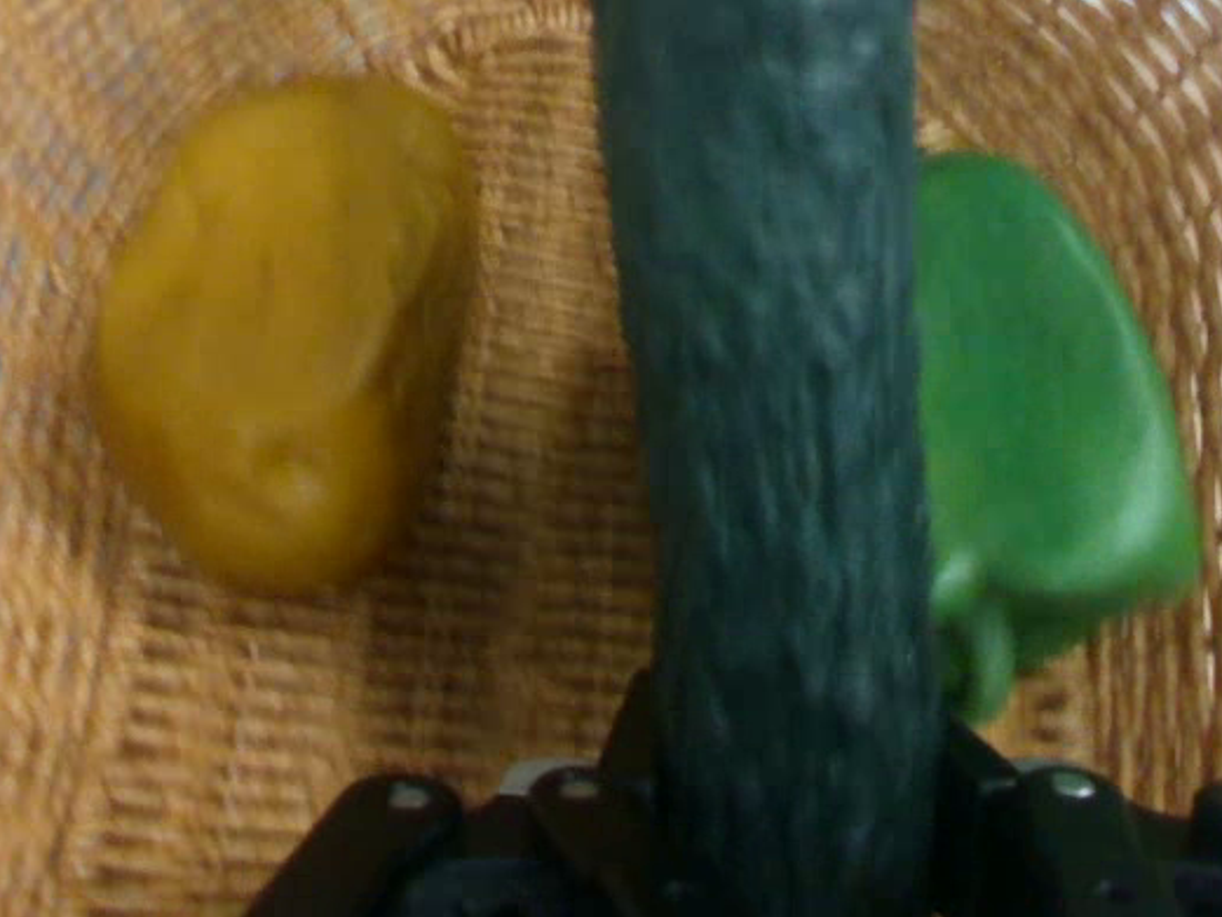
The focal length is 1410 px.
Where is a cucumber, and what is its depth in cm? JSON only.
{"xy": [786, 390], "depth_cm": 13.6}
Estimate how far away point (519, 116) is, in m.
0.269
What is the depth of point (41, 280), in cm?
24.0
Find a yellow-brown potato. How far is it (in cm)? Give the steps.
Location: (292, 324)
Opposite edges: (227, 583), (329, 78)
Size in pixels = √((329 - 227)² + (583 - 78)²) = 515 px
Real size ≈ 8.2 cm
Distance from the camera = focal length · real size / size in pixels = 1410 · 8.2 / 515 = 22.5 cm
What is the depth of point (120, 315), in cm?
21.7
